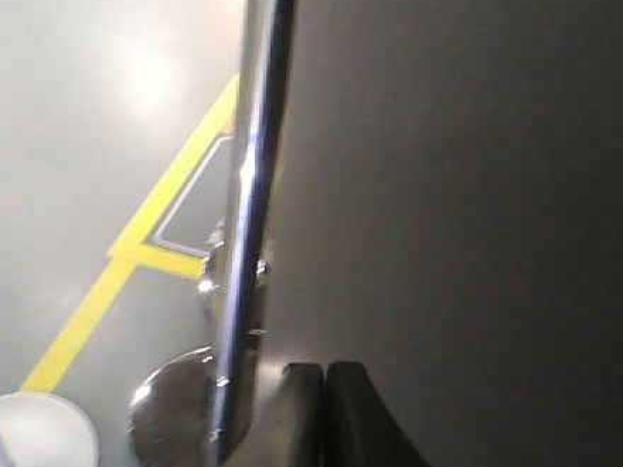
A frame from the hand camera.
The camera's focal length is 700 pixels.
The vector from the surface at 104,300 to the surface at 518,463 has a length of 131.3 centimetres.
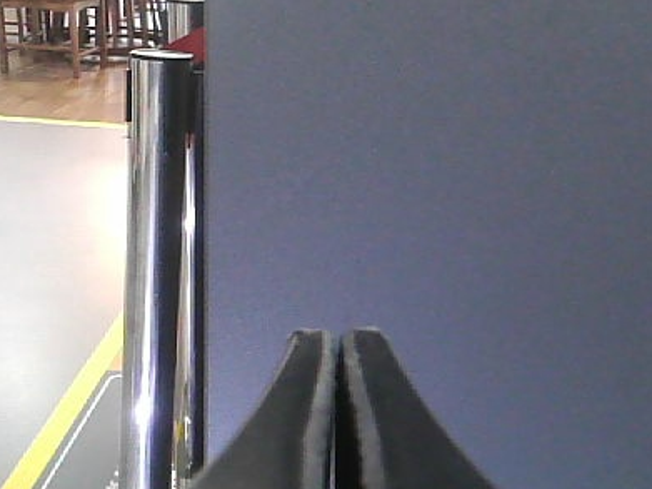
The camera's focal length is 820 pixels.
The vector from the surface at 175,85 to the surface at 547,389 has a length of 46.8 centimetres.
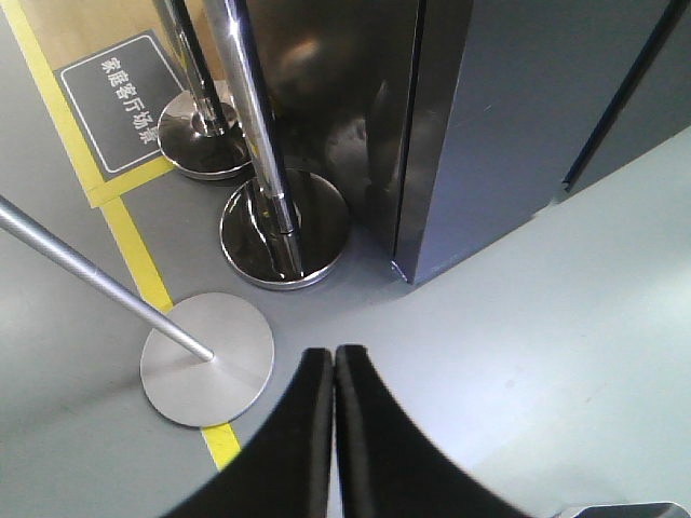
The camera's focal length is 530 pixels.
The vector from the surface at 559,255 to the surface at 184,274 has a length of 84.1 centimetres.
